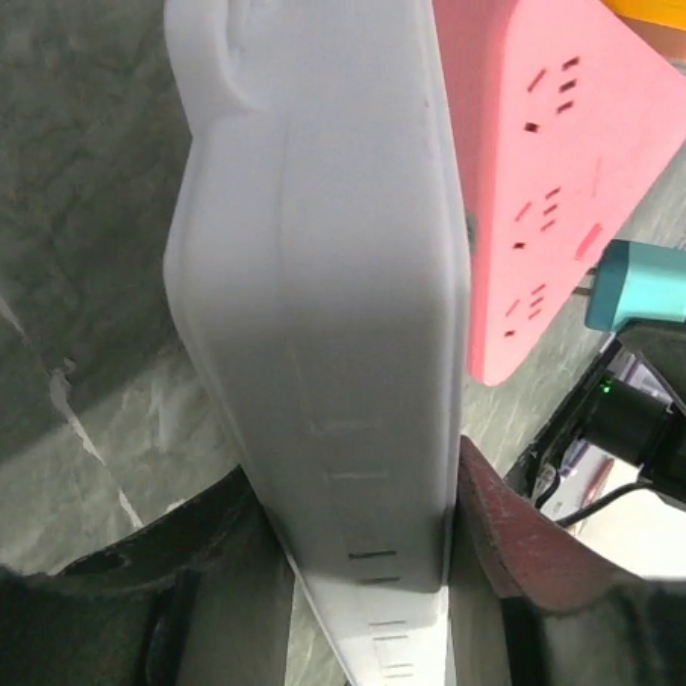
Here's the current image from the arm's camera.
the socket lateral offset from jaws:
5.4 cm to the right
the socket observed depth:
18.7 cm
